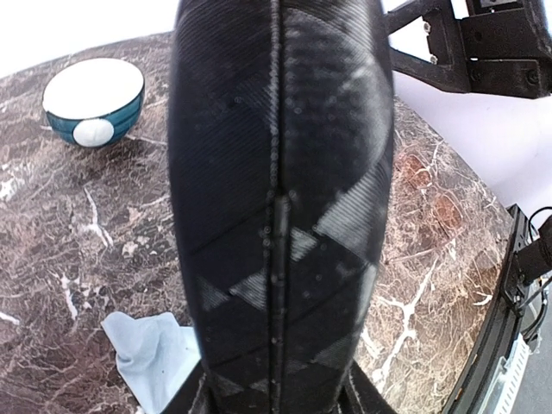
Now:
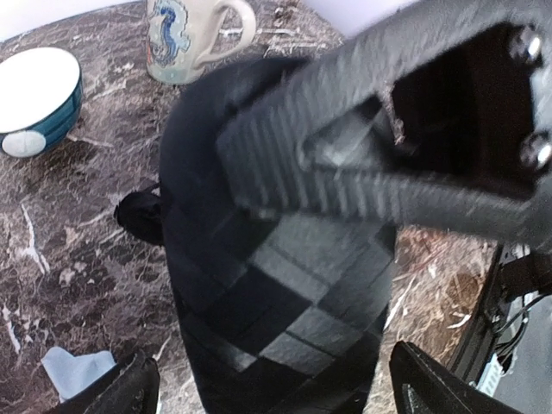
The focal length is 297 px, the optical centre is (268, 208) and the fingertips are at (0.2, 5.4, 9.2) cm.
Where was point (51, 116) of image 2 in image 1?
[122, 109]
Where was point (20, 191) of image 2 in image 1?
[82, 178]
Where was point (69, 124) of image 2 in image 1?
[134, 121]
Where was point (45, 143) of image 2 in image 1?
[112, 134]
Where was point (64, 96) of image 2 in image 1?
[133, 94]
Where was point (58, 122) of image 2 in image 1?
[127, 115]
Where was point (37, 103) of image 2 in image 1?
[106, 98]
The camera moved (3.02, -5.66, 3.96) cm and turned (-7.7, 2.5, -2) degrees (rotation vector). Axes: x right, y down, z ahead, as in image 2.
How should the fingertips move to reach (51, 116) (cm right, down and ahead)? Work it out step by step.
Same point in image 1: (122, 109)
Lens distortion: too large to triangulate
Depth by eye: about 18.7 cm
Right of the camera: about -17.6 cm
Down from the camera: about -7.4 cm
Offset = (right, down, depth) - fingertips = (-17.6, -7.4, 18.7) - (0.2, 5.4, 9.2) = (-17.8, -12.8, 9.5) cm
Would closing now pinch that exact spot? no
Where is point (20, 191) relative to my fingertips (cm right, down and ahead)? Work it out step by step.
Same point in image 1: (82, 178)
Lens distortion: large, but it mostly cancels out here
Without the rotation = (82, 178) rotated by (7.7, -2.5, 2) degrees = (60, 128)
Disparity in y = 128 - 191 = -63 px
Pixels from centre = 128 - 208 = -80 px
Depth = (focal length * move down - pixels from centre * move ahead) / disparity = (297 * (-5.66) - (-80) * 3.96) / (-63) = (-1681.02 - (-316.8)) / (-63) = -1364.22 / (-63) = 21.7 cm
Right of the camera: about -24.1 cm
Down from the camera: about -1.6 cm
Offset = (right, down, depth) - fingertips = (-24.1, -1.6, 21.7) - (0.2, 5.4, 9.2) = (-24.3, -7.0, 12.5) cm
Would closing now pinch that exact spot? no
